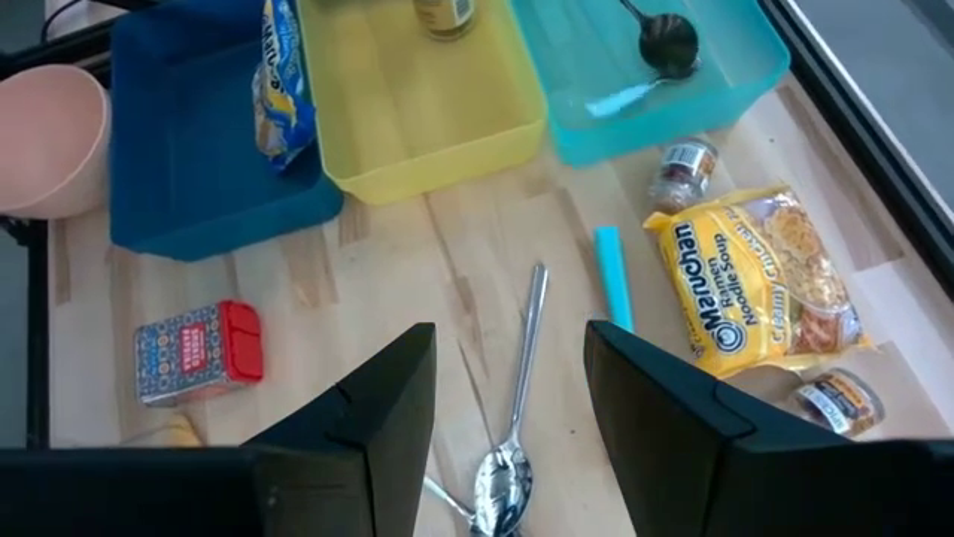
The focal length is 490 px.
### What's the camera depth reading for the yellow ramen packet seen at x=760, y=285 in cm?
34.0 cm.

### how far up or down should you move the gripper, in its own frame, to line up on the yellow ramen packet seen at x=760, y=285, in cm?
Down by 7.8 cm.

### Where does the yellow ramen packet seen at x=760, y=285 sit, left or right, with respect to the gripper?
Right.

